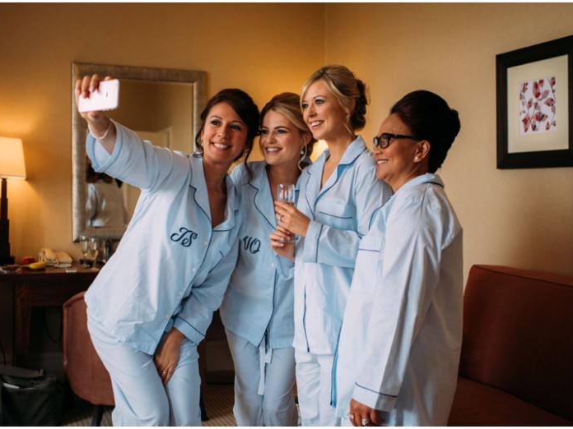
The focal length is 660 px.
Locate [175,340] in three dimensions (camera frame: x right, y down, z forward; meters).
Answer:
(-0.37, 0.43, 2.23)

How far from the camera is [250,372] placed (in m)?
2.45

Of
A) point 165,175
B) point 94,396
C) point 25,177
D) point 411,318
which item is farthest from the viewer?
point 25,177

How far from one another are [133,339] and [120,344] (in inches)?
1.8

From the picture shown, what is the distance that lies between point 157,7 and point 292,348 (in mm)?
3059

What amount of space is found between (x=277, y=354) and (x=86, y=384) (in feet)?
4.65

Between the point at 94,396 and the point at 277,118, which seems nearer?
the point at 277,118

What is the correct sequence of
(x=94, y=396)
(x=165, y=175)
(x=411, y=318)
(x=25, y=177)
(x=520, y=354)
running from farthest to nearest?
(x=25, y=177)
(x=94, y=396)
(x=520, y=354)
(x=165, y=175)
(x=411, y=318)

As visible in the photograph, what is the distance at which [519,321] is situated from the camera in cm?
270

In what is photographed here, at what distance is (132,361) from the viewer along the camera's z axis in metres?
2.15

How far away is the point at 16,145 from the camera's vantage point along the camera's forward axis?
4.14m

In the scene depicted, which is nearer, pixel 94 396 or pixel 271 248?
pixel 271 248

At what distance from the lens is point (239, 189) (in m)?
2.46

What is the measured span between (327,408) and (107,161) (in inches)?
39.1

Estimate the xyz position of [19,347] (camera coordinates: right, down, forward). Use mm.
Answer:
(-1502, 748, 3717)

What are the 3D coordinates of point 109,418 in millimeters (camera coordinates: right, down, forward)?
(-993, 1146, 3692)

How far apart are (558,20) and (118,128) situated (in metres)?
2.06

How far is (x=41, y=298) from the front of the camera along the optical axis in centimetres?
380

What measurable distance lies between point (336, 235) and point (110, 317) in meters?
0.79

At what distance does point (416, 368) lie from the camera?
1687 mm

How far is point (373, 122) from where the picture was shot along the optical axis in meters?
4.51

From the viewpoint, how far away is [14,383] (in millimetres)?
3467

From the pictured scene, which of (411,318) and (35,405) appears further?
(35,405)
